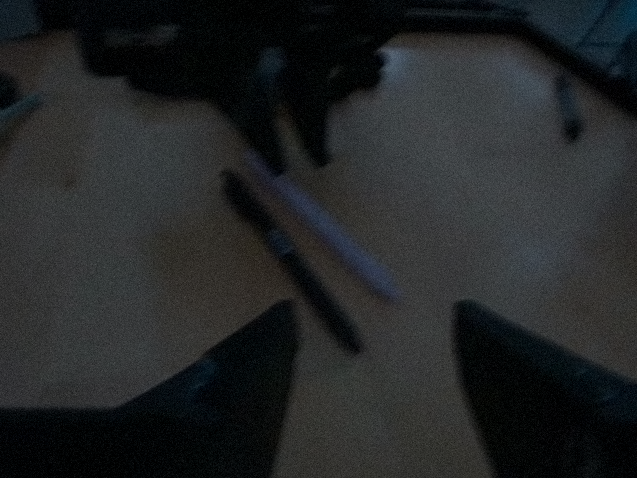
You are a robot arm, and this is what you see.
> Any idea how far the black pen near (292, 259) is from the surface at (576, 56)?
42.4 cm
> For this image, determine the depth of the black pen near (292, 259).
22.3 cm
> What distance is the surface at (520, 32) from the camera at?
52.2 cm
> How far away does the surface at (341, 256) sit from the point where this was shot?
23.3 cm
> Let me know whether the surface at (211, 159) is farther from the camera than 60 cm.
no
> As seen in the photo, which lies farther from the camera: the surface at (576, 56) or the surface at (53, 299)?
the surface at (576, 56)
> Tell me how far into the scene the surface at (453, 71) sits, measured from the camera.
43.0 cm
